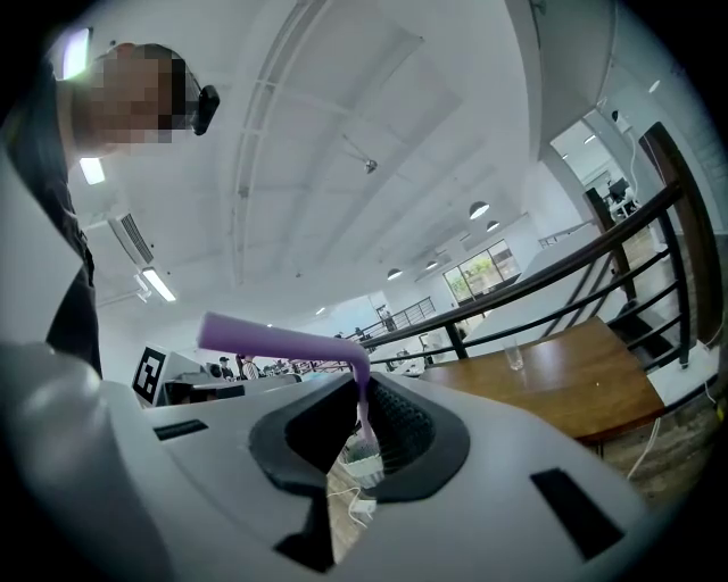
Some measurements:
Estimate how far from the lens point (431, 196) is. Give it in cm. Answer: 448.9 cm
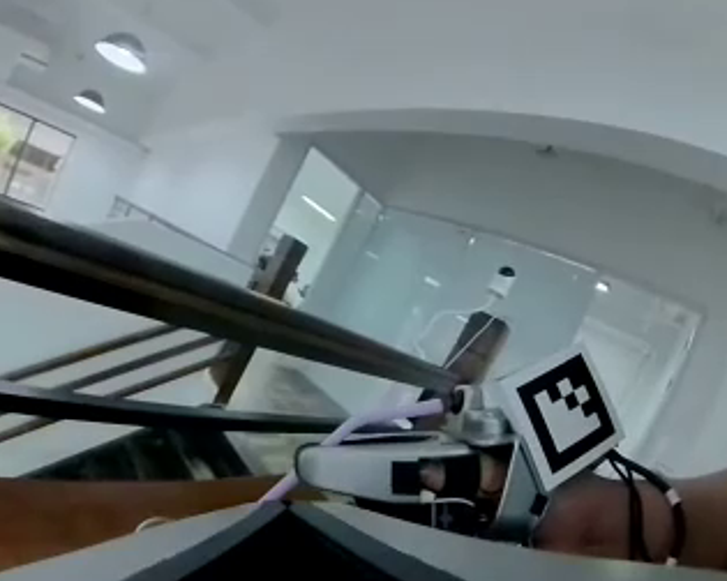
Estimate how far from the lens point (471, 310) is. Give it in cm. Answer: 352.7 cm
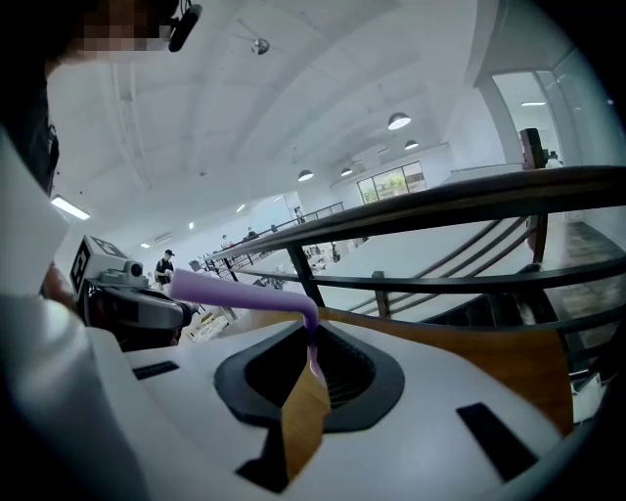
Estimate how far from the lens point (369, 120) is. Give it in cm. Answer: 390.3 cm
